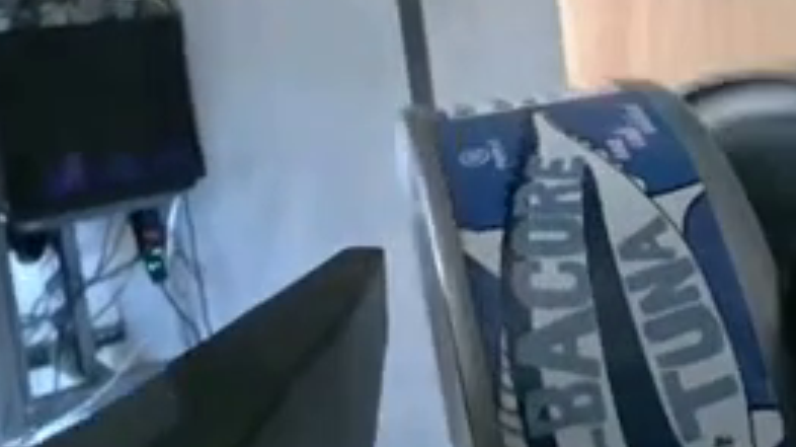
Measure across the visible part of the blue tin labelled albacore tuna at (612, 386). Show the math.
Actual size ≈ 3.3 cm
Opposite edges: (451, 415), (780, 357)
Size in the image = √((780 - 451)² + (415 - 357)²) = 334 px
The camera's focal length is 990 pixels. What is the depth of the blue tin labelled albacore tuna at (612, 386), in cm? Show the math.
Depth = focal length · actual size / size in the image = 990 · 3.3 / 334 = 9.8 cm
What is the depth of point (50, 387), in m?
2.830
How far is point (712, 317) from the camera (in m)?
0.097
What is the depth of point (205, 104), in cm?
250.3
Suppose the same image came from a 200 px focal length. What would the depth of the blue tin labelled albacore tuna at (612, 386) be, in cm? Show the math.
Depth = focal length · actual size / size in the image = 200 · 3.3 / 334 = 2.0 cm
